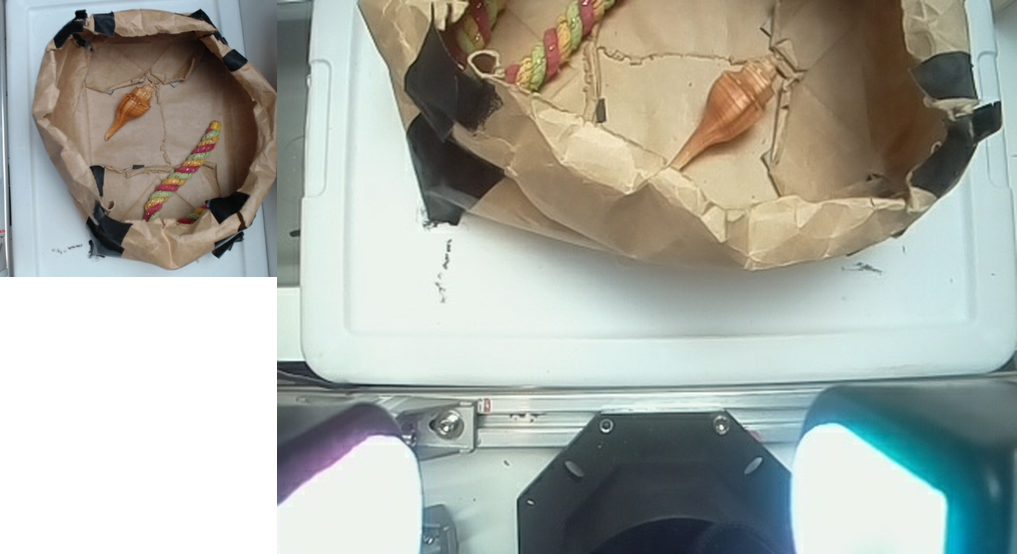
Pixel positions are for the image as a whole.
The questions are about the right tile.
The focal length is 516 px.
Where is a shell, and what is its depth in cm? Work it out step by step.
Position in the image: (729, 106)
Edge pixels: (705, 106), (746, 129)
Size in pixels = sqrt((746 - 705)^2 + (129 - 106)^2) = 47 px
Physical size: about 2.6 cm
Distance = focal length * physical size / size in pixels = 516 * 2.6 / 47 = 28.5 cm
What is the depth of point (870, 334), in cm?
28.2
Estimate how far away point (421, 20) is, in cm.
18.8
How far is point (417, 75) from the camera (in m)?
0.188
